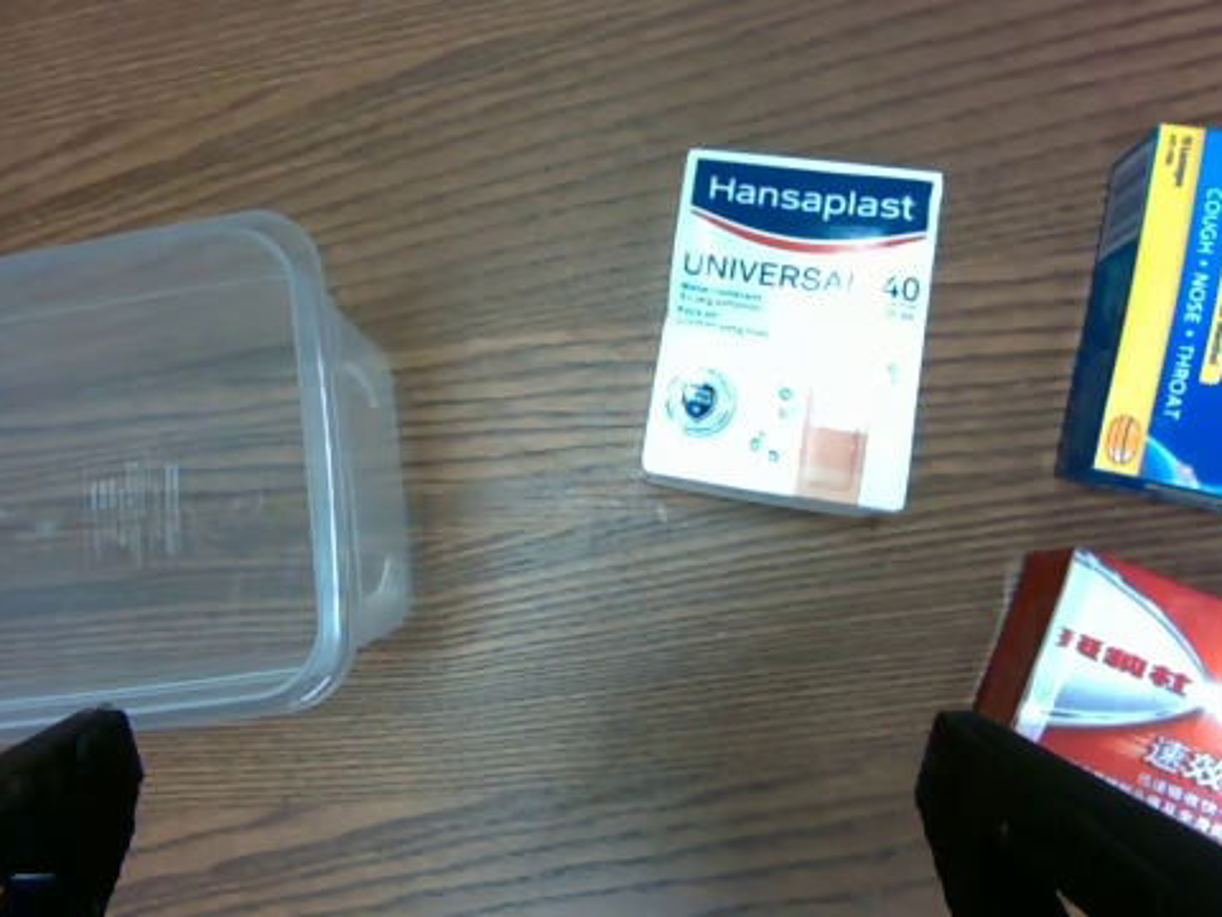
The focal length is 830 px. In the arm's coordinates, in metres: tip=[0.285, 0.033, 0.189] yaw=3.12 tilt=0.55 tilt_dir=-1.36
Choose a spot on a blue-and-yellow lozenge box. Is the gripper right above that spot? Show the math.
Blue-and-yellow lozenge box: at (1200, 424)
Spot straight below the gripper: (599, 616)
Error right in the picture ≈ 0.179 m
Error up in the picture ≈ 0.061 m
Picture right, in the arm's axes = (cos(yaw), sin(yaw)) = (cos(3.12), sin(3.12)) = (-1.000, 0.022)
Picture up, in the arm's axes = (-sin(yaw), cos(yaw)) = (-0.022, -1.000)
Move = error right · picture right + error up · picture up = 0.179 · (-1.000, 0.022) + 0.061 · (-0.022, -1.000) = (-0.180, -0.057) m
New position = tip + move = (0.285, 0.033) + (-0.180, -0.057) = (0.105, -0.024) m
Distance to move = √((-0.180)² + (-0.057)²) = 0.189 m
Lined up (within 0.02 m)? 0.189 ≥ 0.02, so no
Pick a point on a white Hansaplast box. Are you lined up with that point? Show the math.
White Hansaplast box: at (793, 334)
Spot straight below the gripper: (599, 616)
Error right in the picture ≈ 0.062 m
Error up in the picture ≈ 0.089 m
Picture right, in the arm's axes = (cos(yaw), sin(yaw)) = (cos(3.12), sin(3.12)) = (-1.000, 0.022)
Picture up, in the arm's axes = (-sin(yaw), cos(yaw)) = (-0.022, -1.000)
Move = error right · picture right + error up · picture up = 0.062 · (-1.000, 0.022) + 0.089 · (-0.022, -1.000) = (-0.064, -0.088) m
New position = tip + move = (0.285, 0.033) + (-0.064, -0.088) = (0.221, -0.055) m
Distance to move = √((-0.064)² + (-0.088)²) = 0.109 m
Lined up (within 0.02 m)? 0.109 ≥ 0.02, so no
